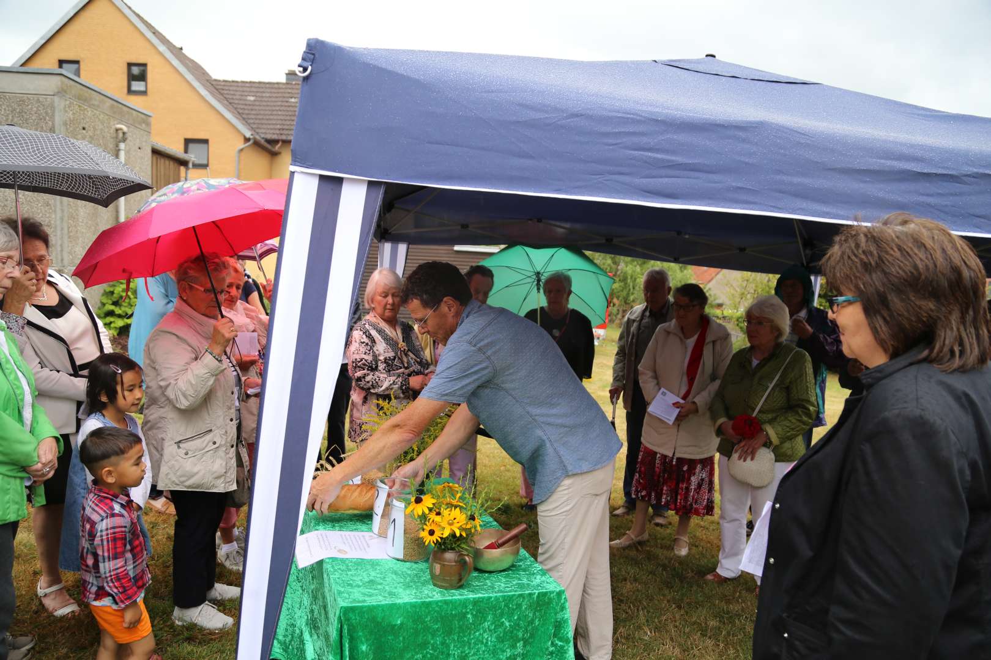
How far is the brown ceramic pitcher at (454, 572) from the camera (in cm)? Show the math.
Endpoints: (429, 569), (472, 569)
Physical size ~ 12.1 cm
Size in the image = 472 - 429 = 43 px
Focal length ~ 690 px
Depth = focal length * physical size / size in the image = 690 * 12.1 / 43 = 194.2 cm
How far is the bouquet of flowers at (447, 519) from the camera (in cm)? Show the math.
Endpoints: (406, 513), (481, 513)
Physical size ~ 21.6 cm
Size in the image = 481 - 406 = 75 px
Depth = focal length * physical size / size in the image = 690 * 21.6 / 75 = 198.7 cm
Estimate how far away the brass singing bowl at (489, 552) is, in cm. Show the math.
Endpoints: (472, 547), (521, 547)
Physical size ~ 14.7 cm
Size in the image = 521 - 472 = 49 px
Depth = focal length * physical size / size in the image = 690 * 14.7 / 49 = 207.0 cm
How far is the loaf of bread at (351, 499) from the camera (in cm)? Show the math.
Endpoints: (329, 505), (374, 504)
Physical size ~ 15.9 cm
Size in the image = sqrt((374 - 329)**2 + (505 - 504)**2) = 45 px
Depth = focal length * physical size / size in the image = 690 * 15.9 / 45 = 243.8 cm
